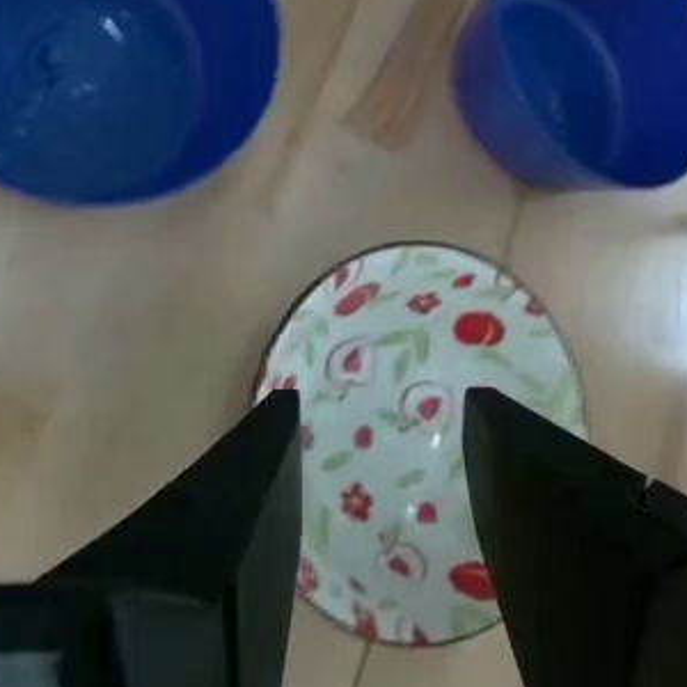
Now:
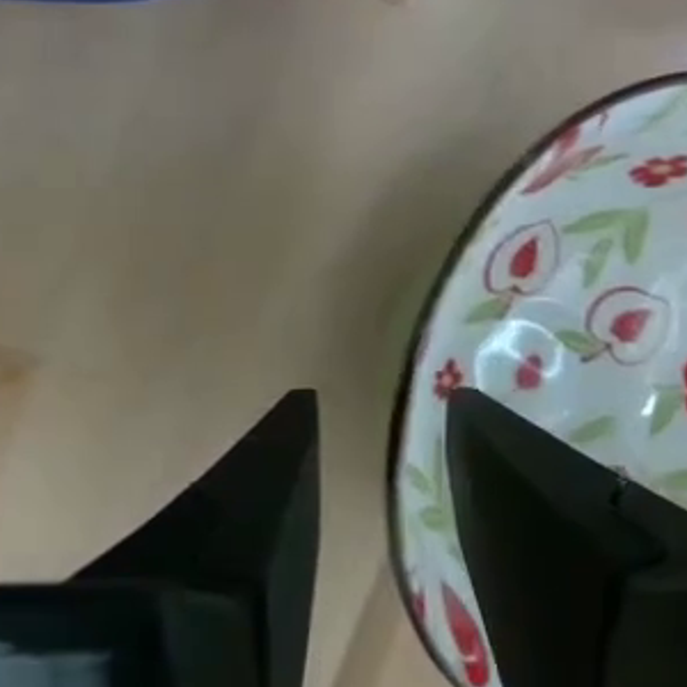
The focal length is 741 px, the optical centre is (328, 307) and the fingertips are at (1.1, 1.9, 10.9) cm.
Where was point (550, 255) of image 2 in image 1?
[370, 360]
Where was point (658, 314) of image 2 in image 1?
[445, 399]
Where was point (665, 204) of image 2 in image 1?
[435, 326]
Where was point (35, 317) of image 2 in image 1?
[50, 387]
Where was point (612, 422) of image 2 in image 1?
[423, 472]
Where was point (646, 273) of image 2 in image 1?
[434, 372]
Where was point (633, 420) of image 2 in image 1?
[437, 471]
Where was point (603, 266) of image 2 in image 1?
[406, 368]
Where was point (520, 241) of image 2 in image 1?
[347, 350]
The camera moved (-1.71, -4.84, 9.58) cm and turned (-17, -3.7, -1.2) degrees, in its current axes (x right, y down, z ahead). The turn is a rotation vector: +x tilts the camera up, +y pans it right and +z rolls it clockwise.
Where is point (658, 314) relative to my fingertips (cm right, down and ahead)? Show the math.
In image 1: (445, 399)
Lens distortion: small
With the camera's turn undone = (445, 399) rotated by (17, 3.7, 1.2) degrees = (496, 180)
Shift in x = 496 - 658 = -162 px
Pixels from centre = 496 - 328 = 168 px
Depth = (focal length * move right - pixels from centre * move ahead) / shift = (741 * (-1.71) - 168 * 9.58) / (-162) = (-1267.11 - 1609.44) / (-162) = -2876.55 / (-162) = 17.8 cm
Right of the camera = (x - centre x) * depth / focal length = (658 - 328) * 17.8 / 741 = 7.9 cm
Down from the camera = (y - centre y) * depth / focal length = (314 - 307) * 17.8 / 741 = 0.2 cm
Offset = (right, down, depth) - fingertips = (7.9, 0.2, 17.8) - (1.1, 1.9, 10.9) = (6.8, -1.7, 6.9) cm
If I closed now, would that point be between the fingertips? no
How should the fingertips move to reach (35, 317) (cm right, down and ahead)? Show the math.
In image 1: (50, 387)
Lens distortion: small
With the camera's turn undone = (50, 387) rotated by (17, 3.7, 1.2) degrees = (101, 160)
Shift in y = 160 - 317 = -157 px
Pixels from centre = 160 - 307 = -147 px
Depth = (focal length * move down - pixels from centre * move ahead) / shift = (741 * (-4.84) - (-147) * 9.58) / (-157) = (-3586.44 - (-1408.26)) / (-157) = -2178.18 / (-157) = 13.9 cm
Right of the camera = (x - centre x) * depth / focal length = (35 - 328) * 13.9 / 741 = -5.5 cm
Down from the camera = (y - centre y) * depth / focal length = (317 - 307) * 13.9 / 741 = 0.2 cm
Offset = (right, down, depth) - fingertips = (-5.5, 0.2, 13.9) - (1.1, 1.9, 10.9) = (-6.6, -1.7, 3.0) cm
If I closed now, would that point be between the fingertips? no
